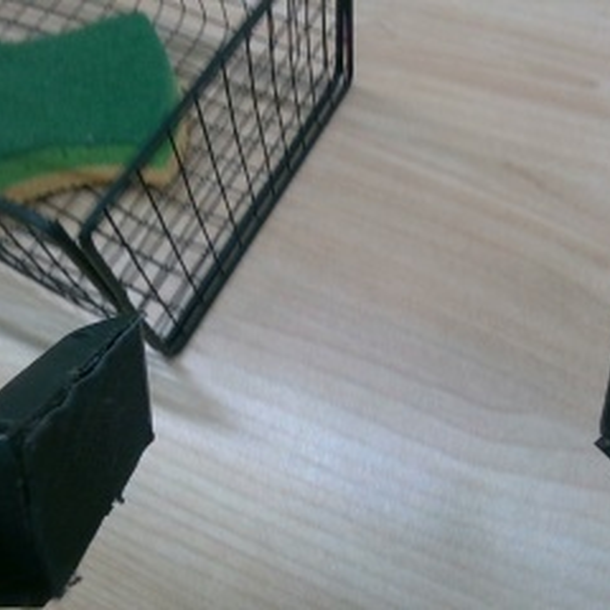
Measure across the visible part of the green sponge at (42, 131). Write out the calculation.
Physical size ≈ 6.5 cm
Opposite edges: (26, 39), (54, 194)
Size in pixels = √((54 − 26)² + (194 − 39)²) = 158 px
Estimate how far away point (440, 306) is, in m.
0.194
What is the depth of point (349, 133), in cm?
23.1
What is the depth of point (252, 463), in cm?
17.3
